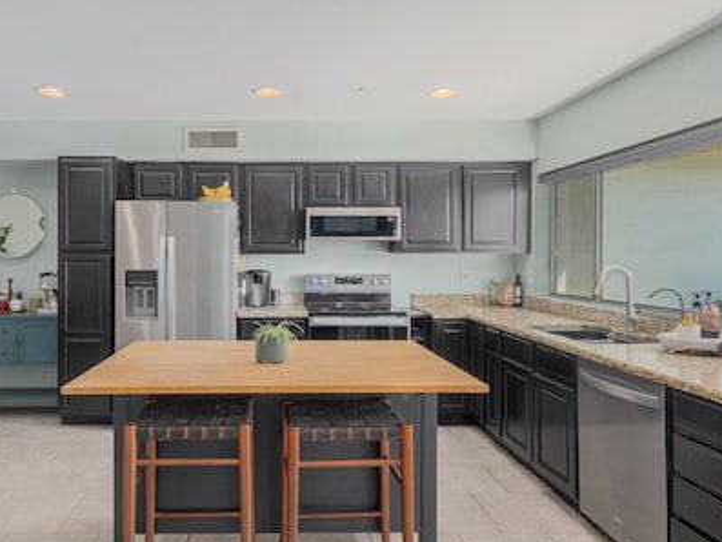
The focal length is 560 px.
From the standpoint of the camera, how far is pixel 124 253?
4157 millimetres

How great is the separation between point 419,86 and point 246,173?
1.61 m

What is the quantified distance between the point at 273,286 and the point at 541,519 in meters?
2.78

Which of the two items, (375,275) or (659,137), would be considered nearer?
(659,137)

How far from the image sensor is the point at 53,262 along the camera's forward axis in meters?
4.76

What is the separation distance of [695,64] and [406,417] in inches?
93.7

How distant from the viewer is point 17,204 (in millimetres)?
4665

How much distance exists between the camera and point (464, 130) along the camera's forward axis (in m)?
4.92

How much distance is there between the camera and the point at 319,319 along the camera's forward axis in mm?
4417

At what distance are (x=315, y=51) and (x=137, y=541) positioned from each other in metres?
2.65

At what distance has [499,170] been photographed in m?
4.99

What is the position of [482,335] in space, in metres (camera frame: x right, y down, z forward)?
(0.87, 0.47, 4.35)

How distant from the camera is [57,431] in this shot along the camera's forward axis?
13.3 ft

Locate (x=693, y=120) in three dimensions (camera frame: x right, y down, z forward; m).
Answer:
(1.70, -0.79, 3.21)

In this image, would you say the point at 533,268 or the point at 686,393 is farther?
the point at 533,268

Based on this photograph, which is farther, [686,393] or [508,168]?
[508,168]

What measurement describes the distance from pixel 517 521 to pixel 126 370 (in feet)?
6.94

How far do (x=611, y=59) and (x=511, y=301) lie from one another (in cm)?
226

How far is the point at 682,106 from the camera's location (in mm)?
3286

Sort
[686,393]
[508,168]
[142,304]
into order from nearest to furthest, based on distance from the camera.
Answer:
[686,393], [142,304], [508,168]

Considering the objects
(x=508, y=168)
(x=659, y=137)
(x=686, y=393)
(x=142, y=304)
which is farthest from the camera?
(x=508, y=168)

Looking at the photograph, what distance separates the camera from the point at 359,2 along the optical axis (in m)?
2.49

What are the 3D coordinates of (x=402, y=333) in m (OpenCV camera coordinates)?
(0.31, 0.49, 4.57)
